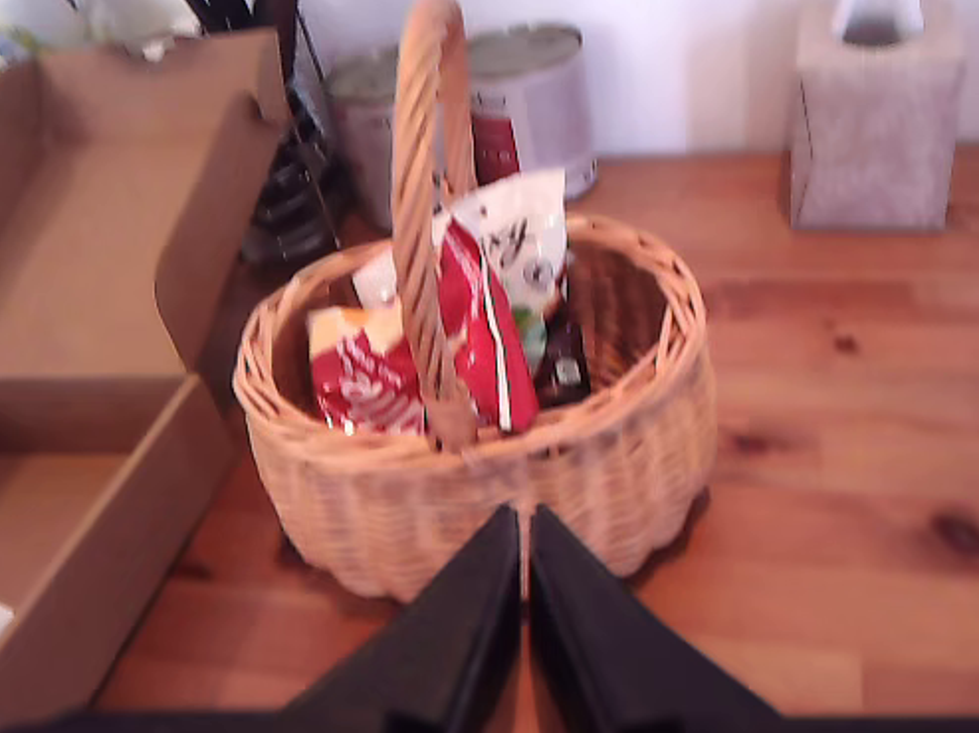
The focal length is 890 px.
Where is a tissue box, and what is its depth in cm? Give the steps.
Pixel: (876, 104)
Edges: (793, 89), (958, 107)
Apparent size = sqrt((958 - 793)^2 + (107 - 89)^2) = 166 px
Real size: about 9.7 cm
Distance = focal length * real size / apparent size = 890 * 9.7 / 166 = 52.0 cm
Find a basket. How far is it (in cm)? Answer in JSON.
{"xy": [458, 462], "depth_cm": 33.4}
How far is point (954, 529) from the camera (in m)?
0.412
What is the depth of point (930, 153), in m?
0.564
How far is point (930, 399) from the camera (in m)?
0.479
